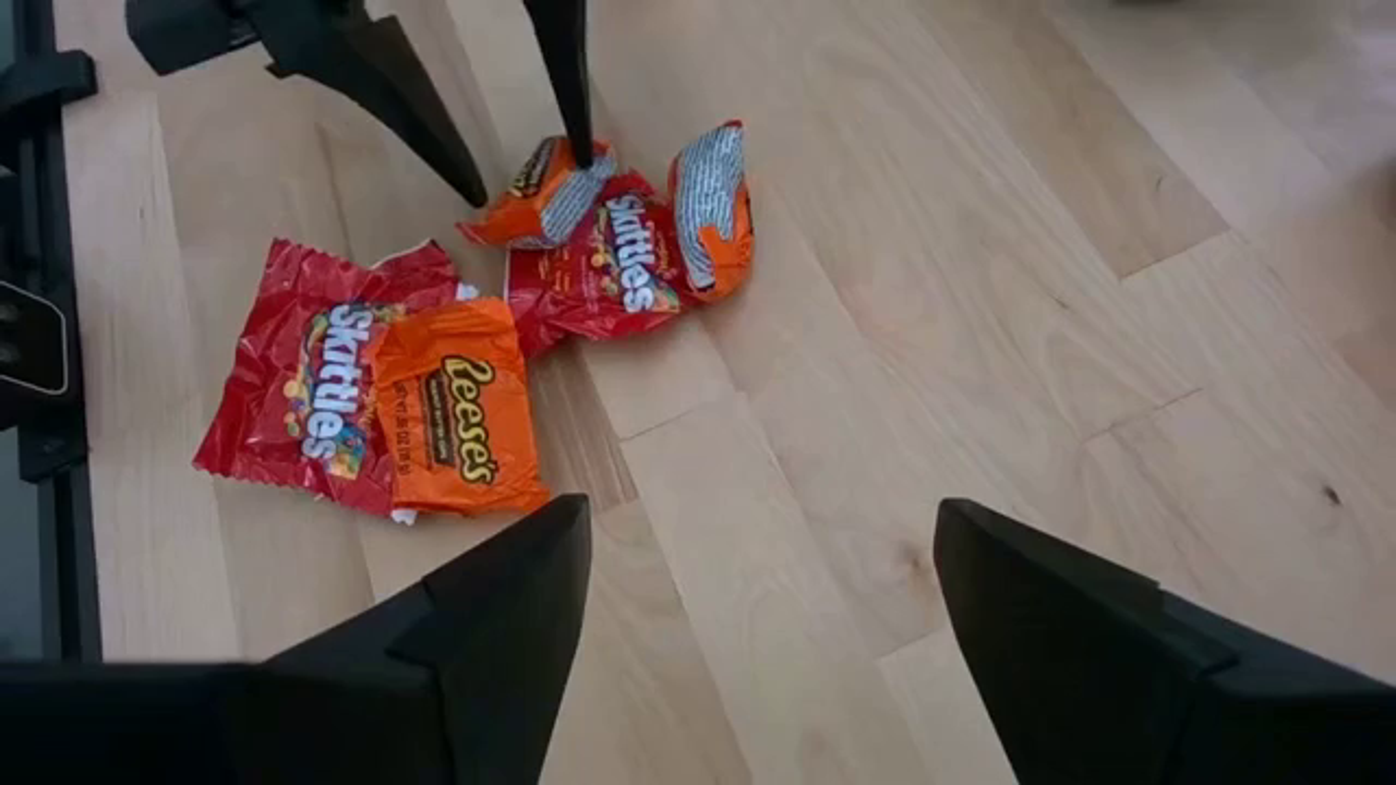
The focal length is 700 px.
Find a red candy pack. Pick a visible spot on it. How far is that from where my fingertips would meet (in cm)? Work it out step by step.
Where the fingertips would meet: at (772, 516), depth ≈ 10.9 cm
Red candy pack: at (293, 437), depth ≈ 23.0 cm
Ahead = object depth - fingertip depth = 23.0 - 10.9 = 12.1 cm
Right of the fingertips ≈ -14.6 cm
Down from the fingertips ≈ -0.5 cm
Straight-line distance = √(ahead² + right² + down²) = √(12.1² + (-14.6)² + (-0.5)²) = 19.0 cm
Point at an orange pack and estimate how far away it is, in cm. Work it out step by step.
Position in the image: (448, 360)
Edge pixels: (438, 310), (473, 514)
Apparent size = √((473 - 438)² + (514 - 310)²) = 207 px
Real size ≈ 6.7 cm
Distance from the camera = focal length · real size / apparent size = 700 · 6.7 / 207 = 22.7 cm
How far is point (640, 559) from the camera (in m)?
0.23
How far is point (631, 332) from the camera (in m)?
0.25
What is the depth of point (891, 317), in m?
0.25
